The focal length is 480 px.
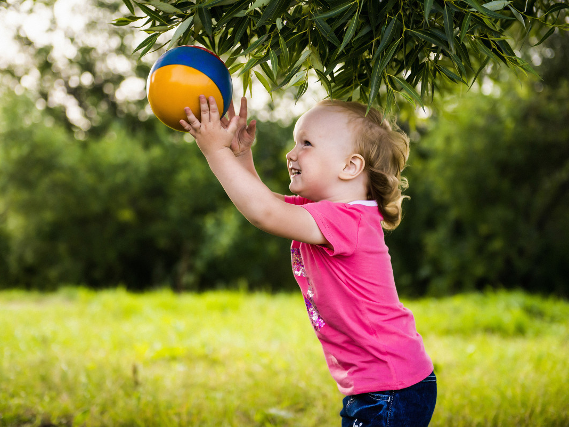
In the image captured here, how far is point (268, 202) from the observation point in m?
1.60

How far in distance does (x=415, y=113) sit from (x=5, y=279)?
515 inches

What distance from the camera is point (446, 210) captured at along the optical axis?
1231 centimetres

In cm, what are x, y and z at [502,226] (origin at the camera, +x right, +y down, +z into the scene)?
(460, 27, 1020)

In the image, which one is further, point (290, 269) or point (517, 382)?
point (290, 269)

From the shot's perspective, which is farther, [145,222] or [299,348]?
[145,222]

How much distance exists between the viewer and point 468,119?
10171mm

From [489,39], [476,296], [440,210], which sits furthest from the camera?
[440,210]

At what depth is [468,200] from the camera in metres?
10.5

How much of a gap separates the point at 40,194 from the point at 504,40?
10638mm

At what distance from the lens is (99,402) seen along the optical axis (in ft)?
9.53

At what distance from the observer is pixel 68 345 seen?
4371mm

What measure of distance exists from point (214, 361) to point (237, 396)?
868 mm

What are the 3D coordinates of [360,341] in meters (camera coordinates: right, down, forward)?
(0.28, 0.48, 1.79)

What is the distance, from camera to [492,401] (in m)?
3.00

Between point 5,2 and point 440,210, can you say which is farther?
point 440,210

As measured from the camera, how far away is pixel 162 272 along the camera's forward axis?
12.4 m

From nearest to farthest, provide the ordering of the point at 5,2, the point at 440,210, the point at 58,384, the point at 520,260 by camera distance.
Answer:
the point at 5,2, the point at 58,384, the point at 520,260, the point at 440,210

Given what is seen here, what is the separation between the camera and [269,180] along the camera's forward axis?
39.0 ft

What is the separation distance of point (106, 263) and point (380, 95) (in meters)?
10.6

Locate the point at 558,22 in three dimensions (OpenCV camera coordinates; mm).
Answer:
(1382, -962, 2431)

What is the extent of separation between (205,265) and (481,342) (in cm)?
779

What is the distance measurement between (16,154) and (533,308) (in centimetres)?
1018
